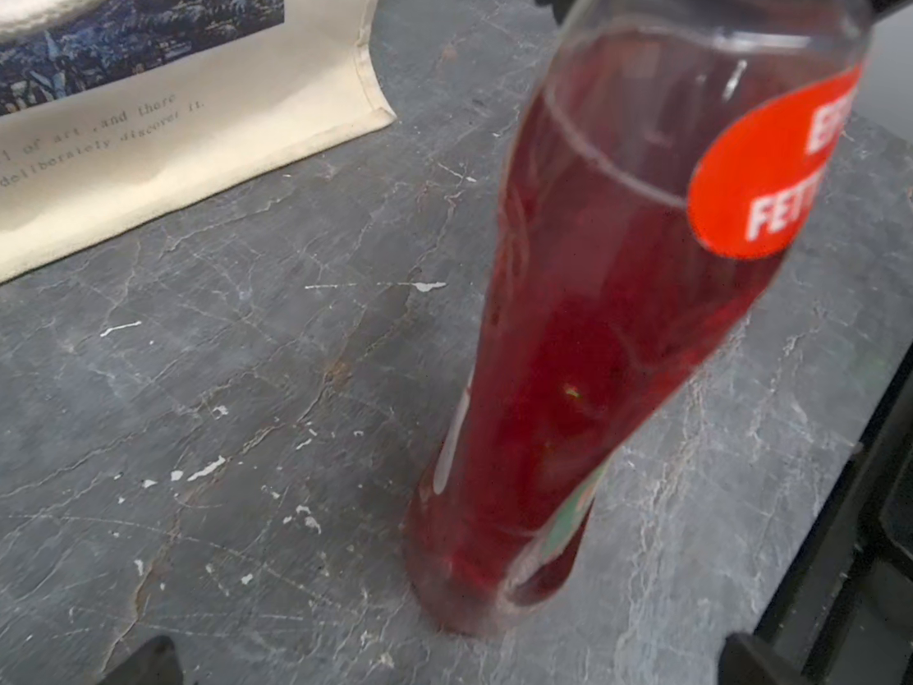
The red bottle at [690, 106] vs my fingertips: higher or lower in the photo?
higher
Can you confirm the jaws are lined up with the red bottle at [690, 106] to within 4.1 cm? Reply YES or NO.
NO
